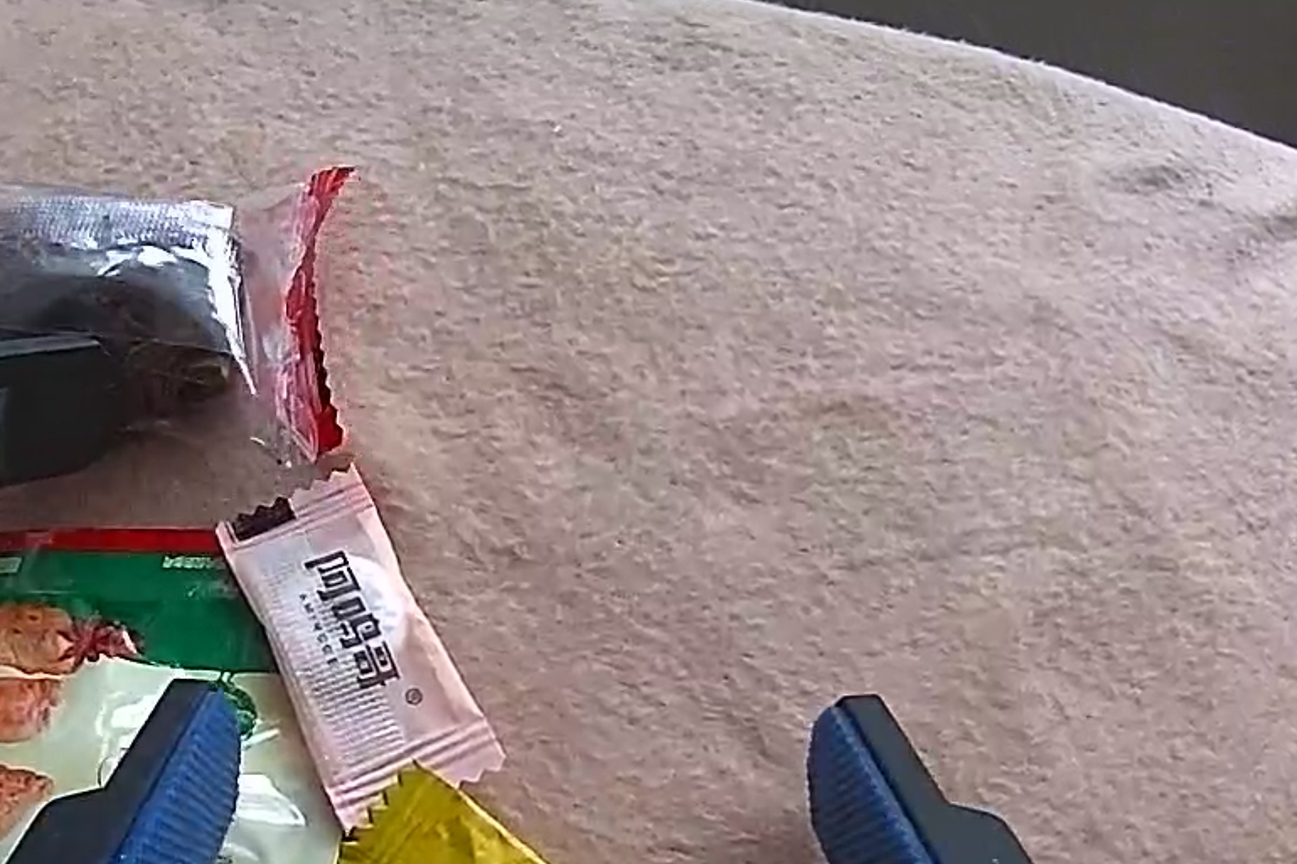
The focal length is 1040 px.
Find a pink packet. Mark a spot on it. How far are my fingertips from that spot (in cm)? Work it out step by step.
Where the fingertips would meet: pixel (521, 722), depth ~ 12.9 cm
Pink packet: pixel (381, 699), depth ~ 12.5 cm
Ahead = object depth - fingertip depth = 12.5 - 12.9 = -0.4 cm
Right of the fingertips ~ -1.7 cm
Down from the fingertips ~ -0.4 cm
Distance = sqrt(ahead**2 + right**2 + down**2) = sqrt((-0.4)**2 + (-1.7)**2 + (-0.4)**2) = 1.8 cm
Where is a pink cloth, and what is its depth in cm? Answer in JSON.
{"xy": [1279, 539], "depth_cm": 13.5}
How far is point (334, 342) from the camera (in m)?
0.163
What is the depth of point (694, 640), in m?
0.135
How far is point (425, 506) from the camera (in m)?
0.148
